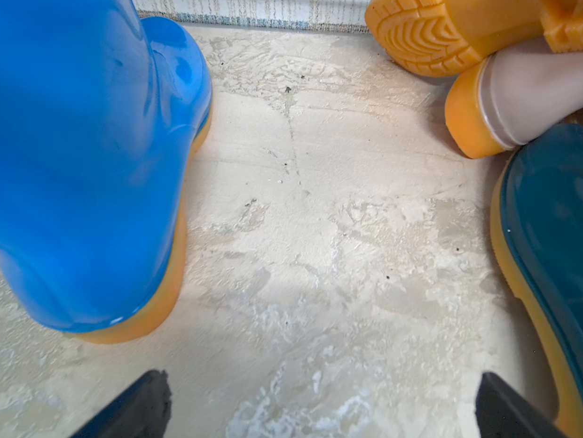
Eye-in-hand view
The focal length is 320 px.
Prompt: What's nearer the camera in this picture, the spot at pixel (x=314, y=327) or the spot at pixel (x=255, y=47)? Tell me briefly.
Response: Closer: the spot at pixel (x=314, y=327)

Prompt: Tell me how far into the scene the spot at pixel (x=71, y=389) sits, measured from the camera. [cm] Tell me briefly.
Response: 16 cm from the camera.

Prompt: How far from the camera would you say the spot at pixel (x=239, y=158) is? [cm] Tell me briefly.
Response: 24 cm.

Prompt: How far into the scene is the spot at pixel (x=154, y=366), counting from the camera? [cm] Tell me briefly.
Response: Roughly 16 cm from the viewpoint.

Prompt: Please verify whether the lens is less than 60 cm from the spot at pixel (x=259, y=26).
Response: yes

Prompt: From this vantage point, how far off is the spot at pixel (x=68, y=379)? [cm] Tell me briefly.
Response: Roughly 16 cm from the viewpoint.

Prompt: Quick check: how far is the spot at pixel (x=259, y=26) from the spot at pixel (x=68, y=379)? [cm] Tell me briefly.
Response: That's roughly 33 cm.

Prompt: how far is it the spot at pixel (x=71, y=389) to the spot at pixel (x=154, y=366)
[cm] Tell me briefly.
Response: Somewhere around 4 cm.

